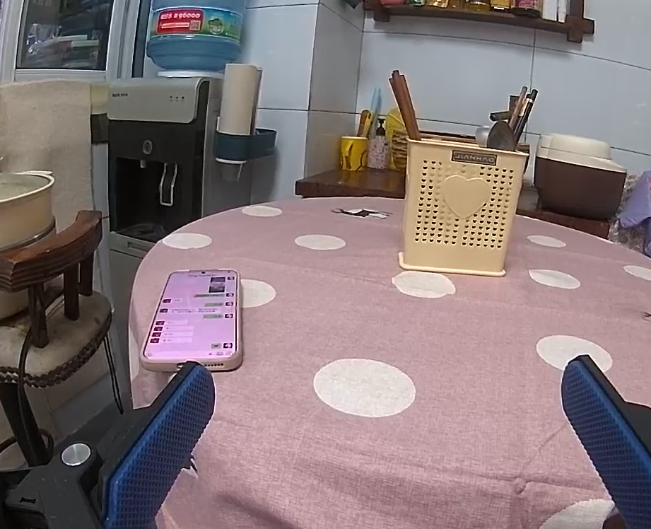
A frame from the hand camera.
Operator: I'd like to know the distance between the point at (436, 277) and the point at (202, 506).
(1) 355 millimetres (2) 520 millimetres
Robot: (1) 355 millimetres
Operator: Does the point at (321, 117) sit beyond the 600 millimetres mark from the camera?
(1) No (2) Yes
Robot: (2) Yes
Operator: Between the point at (379, 457) and the point at (305, 71), which is nearer the lens?
(1) the point at (379, 457) (2) the point at (305, 71)
Robot: (1) the point at (379, 457)
Operator: What depth does the camera see the point at (558, 106) at?
(1) 585 millimetres (2) 1205 millimetres
Robot: (2) 1205 millimetres
Operator: I'd like the distance from the camera to the point at (202, 506).
(1) 120 millimetres (2) 240 millimetres (3) 30 millimetres (4) 60 millimetres
Robot: (2) 240 millimetres
Operator: Guess how far the point at (436, 277) is from the lens.
(1) 490 millimetres (2) 713 millimetres
Robot: (1) 490 millimetres
Operator: Report the point-to-point distance between the point at (379, 457) and the point at (558, 106).
(1) 1371 millimetres (2) 4271 millimetres (3) 2420 millimetres (4) 777 millimetres
Robot: (1) 1371 millimetres
